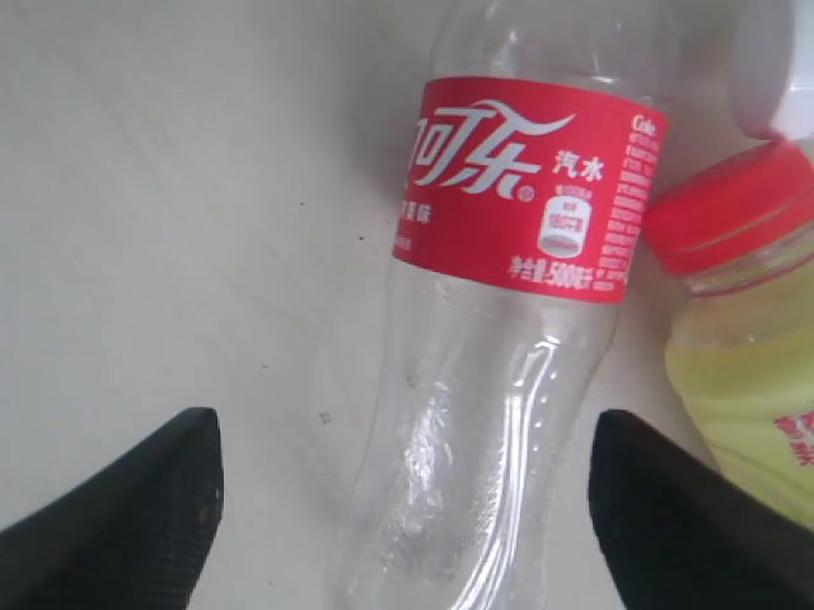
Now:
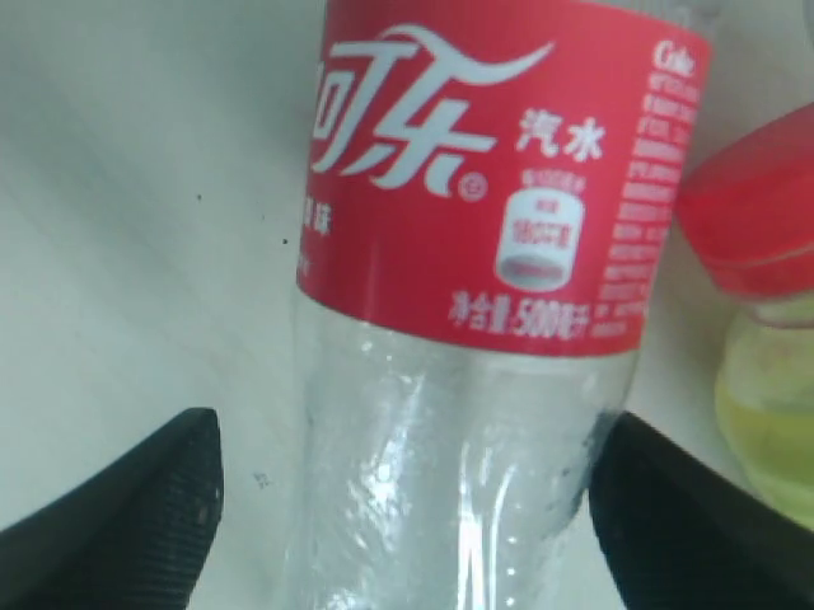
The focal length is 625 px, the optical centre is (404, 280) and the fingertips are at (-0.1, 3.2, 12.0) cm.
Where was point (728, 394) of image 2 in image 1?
[674, 349]
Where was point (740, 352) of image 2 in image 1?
[681, 322]
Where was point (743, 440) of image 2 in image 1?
[681, 375]
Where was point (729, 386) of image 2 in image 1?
[673, 343]
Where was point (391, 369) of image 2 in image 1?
[463, 307]
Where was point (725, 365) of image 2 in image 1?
[671, 334]
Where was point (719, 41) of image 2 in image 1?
[672, 116]
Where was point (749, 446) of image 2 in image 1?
[684, 377]
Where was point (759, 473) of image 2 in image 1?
[692, 398]
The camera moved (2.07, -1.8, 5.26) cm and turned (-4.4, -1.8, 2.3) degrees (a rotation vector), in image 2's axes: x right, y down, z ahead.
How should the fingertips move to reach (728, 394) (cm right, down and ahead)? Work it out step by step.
Match in image 1: (674, 349)
Lens distortion: small
Corrected for the turn = (674, 349) rotated by (4.4, 1.8, -2.3) degrees = (698, 290)
Parallax in y = 290 − 394 = -104 px
Pixels from centre = 290 − 280 = 10 px
Depth = (focal length × move down − pixels from centre × move ahead) ÷ parallax = (625 × (-1.8) − 10 × 5.26) ÷ (-104) = (-1125 − 52.6) ÷ (-104) = -1177.6 ÷ (-104) = 11.3 cm
Right of the camera = (x − centre x) × depth ÷ focal length = (728 − 404) × 11.3 ÷ 625 = 5.9 cm
Down from the camera = (y − centre y) × depth ÷ focal length = (394 − 280) × 11.3 ÷ 625 = 2.1 cm
From the fingertips = (right, down, depth) − fingertips = (5.9, 2.1, 11.3) − (-0.1, 3.2, 12.0) = (6.0, -1.1, -0.7) cm
If I closed now, would that point be between the fingertips? no
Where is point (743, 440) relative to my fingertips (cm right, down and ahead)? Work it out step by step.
Match in image 1: (681, 375)
Lens distortion: small
Corrected for the turn = (681, 375) rotated by (4.4, 1.8, -2.3) degrees = (705, 316)
Parallax in y = 316 − 440 = -124 px
Pixels from centre = 316 − 280 = 36 px
Depth = (focal length × move down − pixels from centre × move ahead) ÷ parallax = (625 × (-1.8) − 36 × 5.26) ÷ (-124) = (-1125 − 189.36) ÷ (-124) = -1314.36 ÷ (-124) = 10.6 cm
Right of the camera = (x − centre x) × depth ÷ focal length = (743 − 404) × 10.6 ÷ 625 = 5.7 cm
Down from the camera = (y − centre y) × depth ÷ focal length = (440 − 280) × 10.6 ÷ 625 = 2.7 cm
From the fingertips = (right, down, depth) − fingertips = (5.7, 2.7, 10.6) − (-0.1, 3.2, 12.0) = (5.8, -0.5, -1.4) cm
If I closed now, would that point be between the fingertips? no
